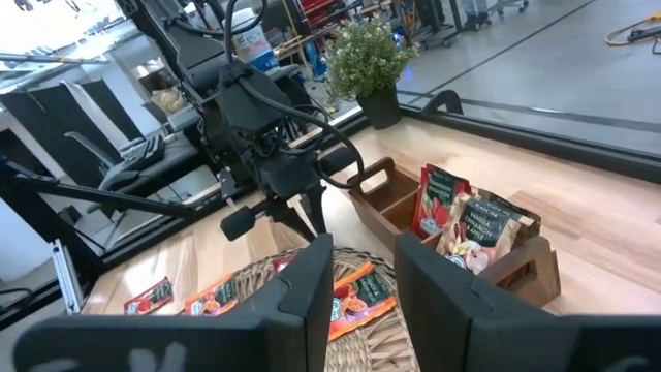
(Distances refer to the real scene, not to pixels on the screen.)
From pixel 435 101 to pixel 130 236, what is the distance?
71.5cm

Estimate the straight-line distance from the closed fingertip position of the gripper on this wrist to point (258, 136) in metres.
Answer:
0.27

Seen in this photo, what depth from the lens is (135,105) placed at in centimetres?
354.6

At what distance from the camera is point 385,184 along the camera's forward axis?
45.6 cm

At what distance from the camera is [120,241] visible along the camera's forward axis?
0.75 metres

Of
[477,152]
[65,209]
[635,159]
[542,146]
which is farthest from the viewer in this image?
[65,209]

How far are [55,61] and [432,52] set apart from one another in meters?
4.27

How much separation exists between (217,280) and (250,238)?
0.09 m

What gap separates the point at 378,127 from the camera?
0.73 meters

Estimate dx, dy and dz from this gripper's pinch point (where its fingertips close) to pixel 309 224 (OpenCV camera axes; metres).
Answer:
(-0.046, 0.038, 0.406)

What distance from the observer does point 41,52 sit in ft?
11.38

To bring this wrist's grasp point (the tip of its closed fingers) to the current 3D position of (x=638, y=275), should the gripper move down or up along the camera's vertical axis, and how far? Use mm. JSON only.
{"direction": "down", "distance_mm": 49}

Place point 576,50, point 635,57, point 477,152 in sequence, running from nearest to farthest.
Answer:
point 477,152
point 635,57
point 576,50

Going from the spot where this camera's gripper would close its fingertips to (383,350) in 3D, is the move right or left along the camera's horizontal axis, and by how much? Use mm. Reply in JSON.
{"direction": "right", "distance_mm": 33}

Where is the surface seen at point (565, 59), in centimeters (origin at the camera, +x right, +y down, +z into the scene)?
(194.1, -106.9, 277.7)

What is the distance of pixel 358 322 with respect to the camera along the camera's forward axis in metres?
0.32

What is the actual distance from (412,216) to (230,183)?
46.8 cm

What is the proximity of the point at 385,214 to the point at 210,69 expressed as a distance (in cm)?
27.0

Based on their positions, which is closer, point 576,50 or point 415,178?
point 415,178

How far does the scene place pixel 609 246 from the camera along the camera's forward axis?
287mm

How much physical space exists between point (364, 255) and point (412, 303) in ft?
1.03

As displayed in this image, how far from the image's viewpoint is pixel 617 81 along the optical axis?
7.066ft

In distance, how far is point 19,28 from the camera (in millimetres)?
3374

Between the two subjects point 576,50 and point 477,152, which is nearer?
point 477,152

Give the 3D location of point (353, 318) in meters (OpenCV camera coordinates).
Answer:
(0.020, 0.126, 0.324)

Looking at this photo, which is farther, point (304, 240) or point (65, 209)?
point (65, 209)

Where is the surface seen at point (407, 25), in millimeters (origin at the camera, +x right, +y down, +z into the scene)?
(889, -1932, 3986)
